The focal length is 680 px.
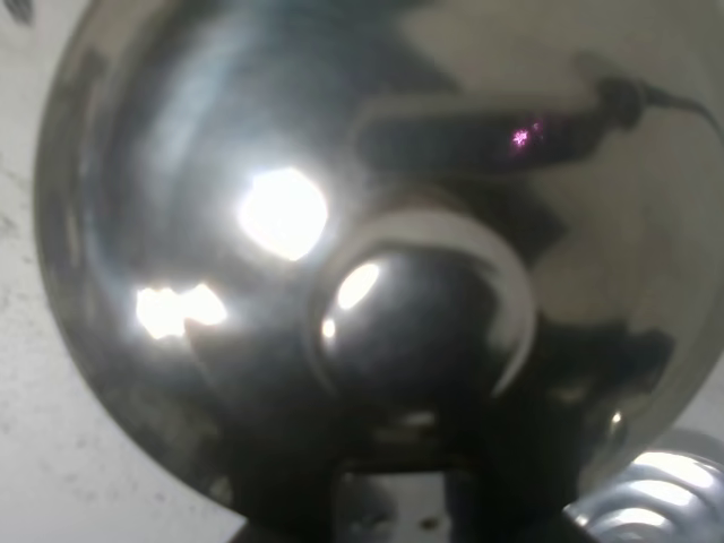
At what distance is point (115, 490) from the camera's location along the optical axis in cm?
19.4

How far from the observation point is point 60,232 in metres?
0.17

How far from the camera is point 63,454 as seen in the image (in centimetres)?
19.1

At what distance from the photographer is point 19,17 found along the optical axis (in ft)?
0.55

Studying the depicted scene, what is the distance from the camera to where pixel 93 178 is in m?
0.17

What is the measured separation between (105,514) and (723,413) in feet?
0.60

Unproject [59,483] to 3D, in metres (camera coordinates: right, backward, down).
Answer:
(-0.084, -0.193, 0.058)

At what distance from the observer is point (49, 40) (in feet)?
0.56

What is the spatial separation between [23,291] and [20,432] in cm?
4.0

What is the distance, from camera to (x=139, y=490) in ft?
0.64

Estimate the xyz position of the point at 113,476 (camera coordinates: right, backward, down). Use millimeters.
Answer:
(-69, -193, 56)

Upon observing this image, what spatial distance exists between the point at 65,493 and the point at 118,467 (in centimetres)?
1.7

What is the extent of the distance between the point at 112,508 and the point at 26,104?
0.368 feet

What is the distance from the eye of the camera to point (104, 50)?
16.6 centimetres

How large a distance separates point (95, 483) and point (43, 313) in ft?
0.17

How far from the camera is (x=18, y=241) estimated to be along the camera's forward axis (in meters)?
0.18

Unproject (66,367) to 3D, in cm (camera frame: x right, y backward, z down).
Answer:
(-7.9, -18.5, 2.4)

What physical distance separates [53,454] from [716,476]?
19.6 cm
